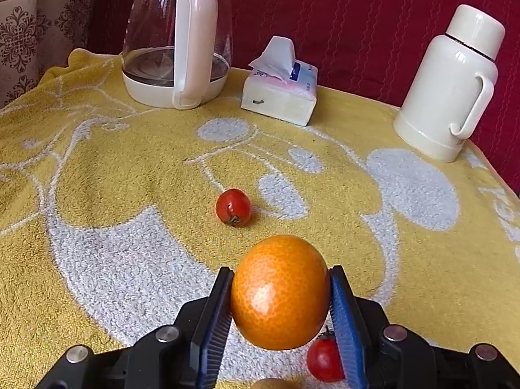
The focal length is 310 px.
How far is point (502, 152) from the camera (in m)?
0.997
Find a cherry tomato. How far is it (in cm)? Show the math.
Location: (234, 206)
Edges: (234, 188), (234, 225)
Span in pixels = 225 - 188 = 37 px
Real span ≈ 2.9 cm
Depth = focal length × real span / span in pixels = 310 × 2.9 / 37 = 24.3 cm
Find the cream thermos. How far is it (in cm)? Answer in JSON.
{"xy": [453, 83], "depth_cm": 37.4}
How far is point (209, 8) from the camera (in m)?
0.250
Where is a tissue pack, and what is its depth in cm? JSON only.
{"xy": [280, 86], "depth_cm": 37.4}
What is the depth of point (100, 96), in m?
0.345
